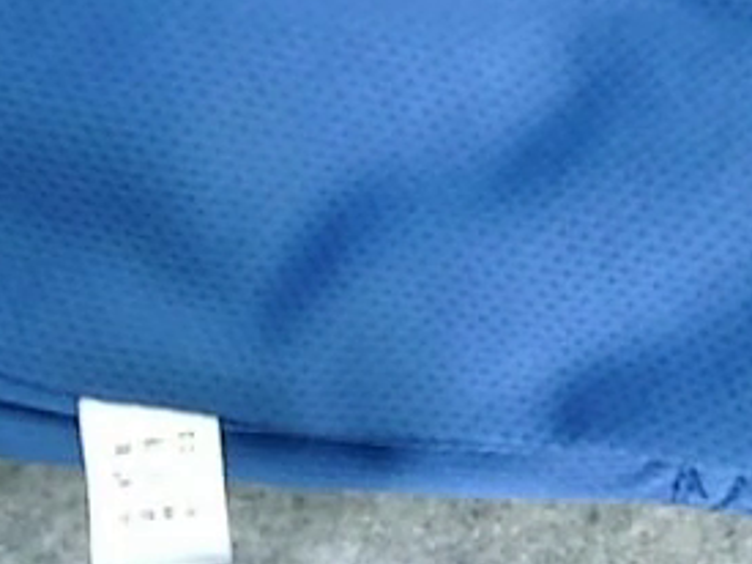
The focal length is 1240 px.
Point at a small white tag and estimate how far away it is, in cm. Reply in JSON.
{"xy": [154, 458], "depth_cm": 13.2}
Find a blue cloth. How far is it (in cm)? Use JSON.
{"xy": [493, 113], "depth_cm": 13.1}
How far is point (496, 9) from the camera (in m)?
0.131
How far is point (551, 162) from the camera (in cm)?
13.1
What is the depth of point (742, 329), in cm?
13.0
